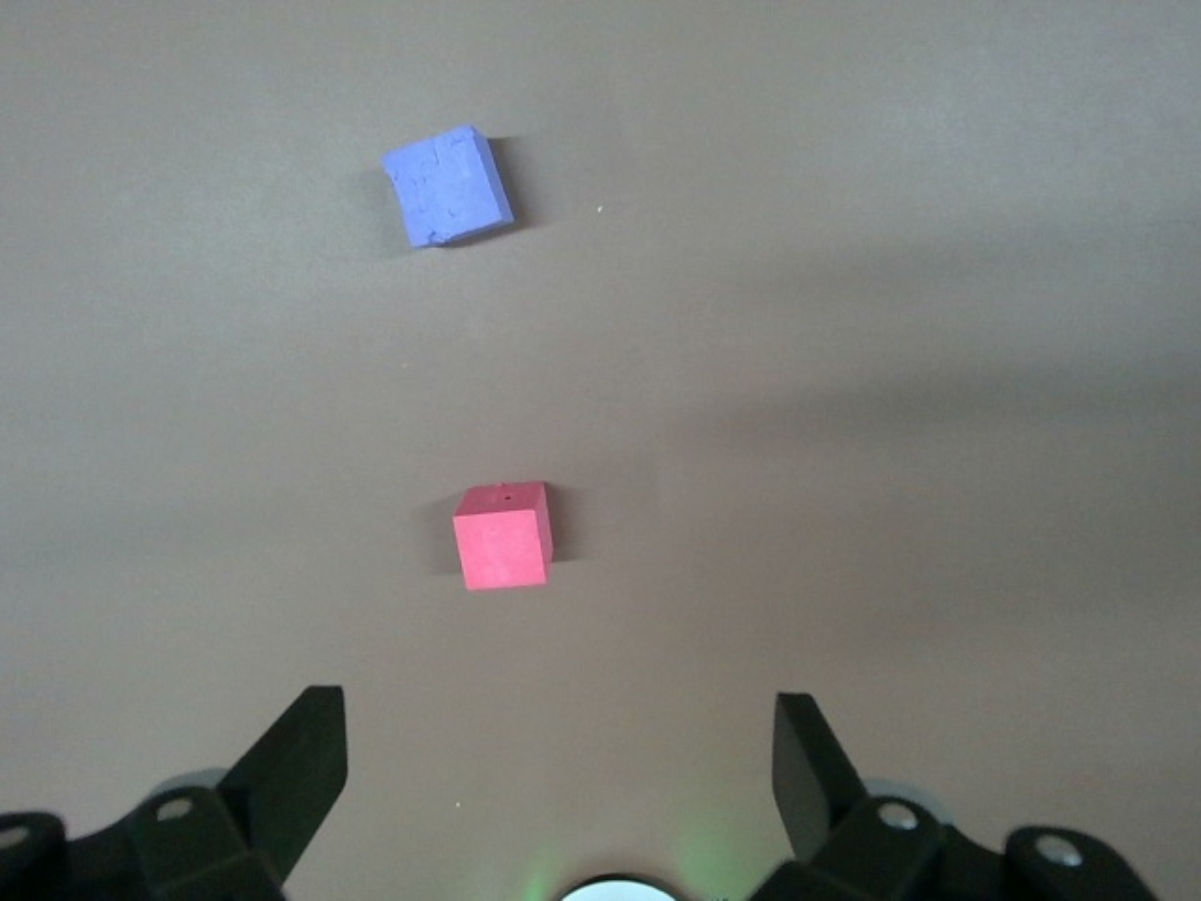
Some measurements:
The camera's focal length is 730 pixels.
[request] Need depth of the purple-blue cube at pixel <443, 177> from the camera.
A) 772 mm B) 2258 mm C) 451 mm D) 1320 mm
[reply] C
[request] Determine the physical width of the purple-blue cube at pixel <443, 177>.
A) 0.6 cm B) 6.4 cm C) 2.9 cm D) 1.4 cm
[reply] B
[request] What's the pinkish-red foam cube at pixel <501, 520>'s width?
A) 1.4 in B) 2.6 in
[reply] B
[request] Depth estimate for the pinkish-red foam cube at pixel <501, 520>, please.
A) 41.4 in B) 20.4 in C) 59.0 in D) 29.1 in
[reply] B
